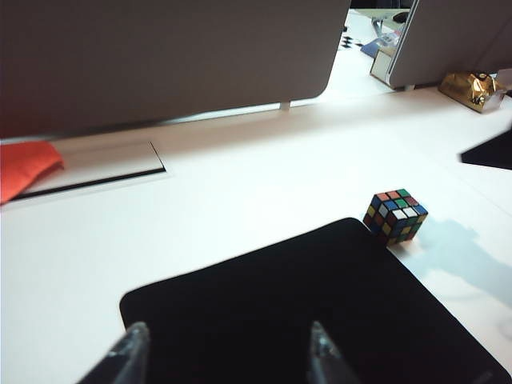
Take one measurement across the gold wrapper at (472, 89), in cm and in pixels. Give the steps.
True size ≈ 8.9 cm
Endpoints: (464, 105), (480, 74)
Size in the image = √((480 − 464)² + (105 − 74)²) = 35 px
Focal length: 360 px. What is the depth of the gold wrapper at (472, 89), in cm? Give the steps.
Distance from the camera = focal length × true size / size in the image = 360 × 8.9 / 35 = 91.5 cm
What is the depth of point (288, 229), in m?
0.55
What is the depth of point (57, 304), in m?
0.41
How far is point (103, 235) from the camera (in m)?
0.49
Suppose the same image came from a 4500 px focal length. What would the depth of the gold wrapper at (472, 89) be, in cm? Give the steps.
Distance from the camera = focal length × true size / size in the image = 4500 × 8.9 / 35 = 1144.3 cm
